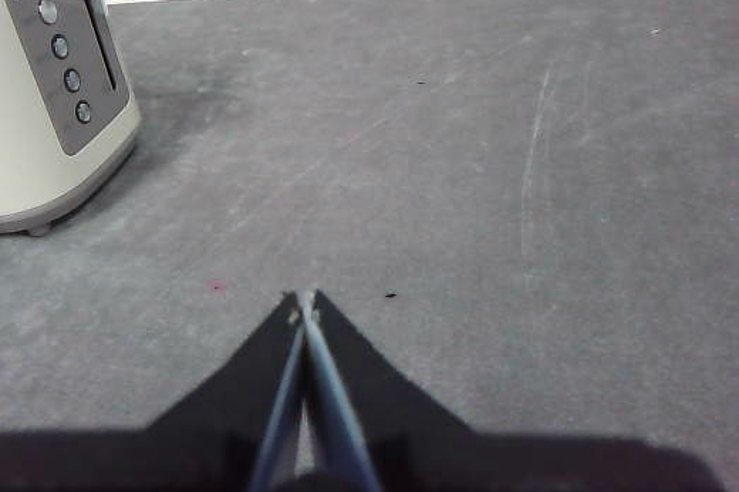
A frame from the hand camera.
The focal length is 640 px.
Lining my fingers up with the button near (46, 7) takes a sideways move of 5.7 in to the left.
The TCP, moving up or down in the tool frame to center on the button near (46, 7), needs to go 1.3 in up.
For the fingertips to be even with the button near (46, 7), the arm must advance 10.4 in.
